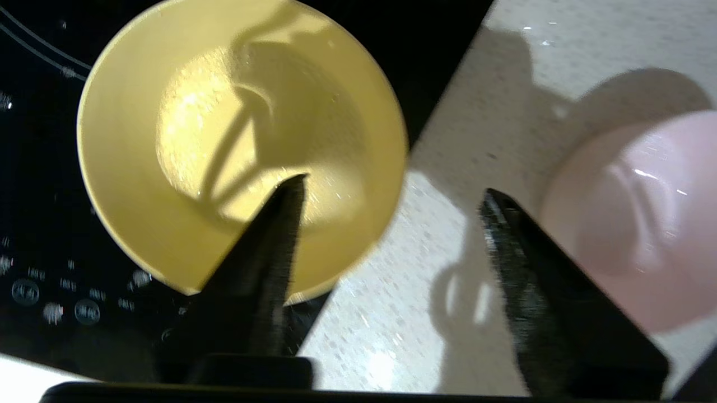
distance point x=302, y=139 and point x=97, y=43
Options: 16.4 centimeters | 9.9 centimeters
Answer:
9.9 centimeters
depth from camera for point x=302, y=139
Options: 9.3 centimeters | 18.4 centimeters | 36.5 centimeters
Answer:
18.4 centimeters
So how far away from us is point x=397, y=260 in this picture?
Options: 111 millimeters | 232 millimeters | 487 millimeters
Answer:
232 millimeters
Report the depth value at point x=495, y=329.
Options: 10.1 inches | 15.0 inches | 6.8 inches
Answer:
10.1 inches
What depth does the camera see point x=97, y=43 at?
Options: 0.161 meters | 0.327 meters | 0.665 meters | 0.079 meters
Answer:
0.161 meters
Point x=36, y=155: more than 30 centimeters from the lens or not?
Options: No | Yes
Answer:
No
